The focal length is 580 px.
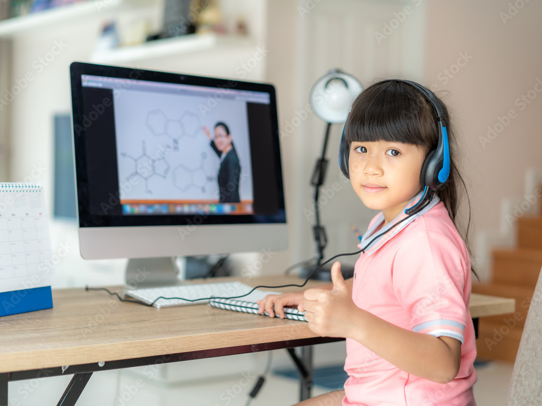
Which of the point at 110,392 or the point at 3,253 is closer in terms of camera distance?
the point at 3,253

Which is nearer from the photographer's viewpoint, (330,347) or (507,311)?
(507,311)

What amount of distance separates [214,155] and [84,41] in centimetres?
333

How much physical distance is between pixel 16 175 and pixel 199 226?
4.18m

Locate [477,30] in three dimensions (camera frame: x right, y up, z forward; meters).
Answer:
(1.32, 1.11, 3.71)

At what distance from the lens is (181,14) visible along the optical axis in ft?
10.6

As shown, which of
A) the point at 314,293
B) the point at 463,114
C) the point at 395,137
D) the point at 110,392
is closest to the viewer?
the point at 314,293

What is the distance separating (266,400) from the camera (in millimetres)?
2490

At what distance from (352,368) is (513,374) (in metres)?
0.28

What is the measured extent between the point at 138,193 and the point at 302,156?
1.78 meters

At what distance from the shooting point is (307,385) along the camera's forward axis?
1.59 m

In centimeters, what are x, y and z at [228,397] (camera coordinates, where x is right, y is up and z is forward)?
(-18, -84, 250)

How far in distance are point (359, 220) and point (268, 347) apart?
2.37m

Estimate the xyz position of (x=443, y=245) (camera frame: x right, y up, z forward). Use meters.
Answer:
(0.26, -0.06, 0.89)

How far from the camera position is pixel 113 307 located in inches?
45.0

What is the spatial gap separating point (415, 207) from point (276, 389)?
189cm

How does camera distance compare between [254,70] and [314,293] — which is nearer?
[314,293]

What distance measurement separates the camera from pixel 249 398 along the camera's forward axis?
8.05 feet

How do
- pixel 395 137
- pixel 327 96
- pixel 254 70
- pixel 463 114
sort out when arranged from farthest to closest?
pixel 463 114, pixel 254 70, pixel 327 96, pixel 395 137

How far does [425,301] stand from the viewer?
0.85 m

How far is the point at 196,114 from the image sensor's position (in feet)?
4.65

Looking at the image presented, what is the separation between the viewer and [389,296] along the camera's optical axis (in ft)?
3.12

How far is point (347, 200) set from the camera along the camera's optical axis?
3.26m
